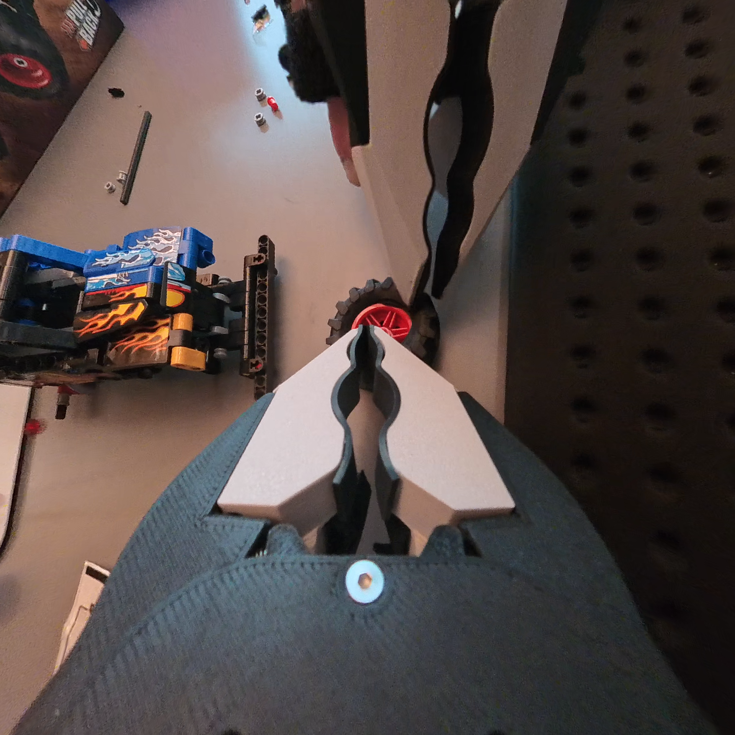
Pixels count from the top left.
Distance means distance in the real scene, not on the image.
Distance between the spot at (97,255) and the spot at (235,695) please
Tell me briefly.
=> My estimate is 0.184 m.
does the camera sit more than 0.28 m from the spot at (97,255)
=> No
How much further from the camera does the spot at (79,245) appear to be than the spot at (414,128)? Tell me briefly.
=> My estimate is 0.161 m.
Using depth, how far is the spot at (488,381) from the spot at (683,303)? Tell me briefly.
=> Roughly 0.077 m in a straight line.
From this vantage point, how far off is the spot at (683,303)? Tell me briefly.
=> The spot at (683,303) sits about 0.119 m away.
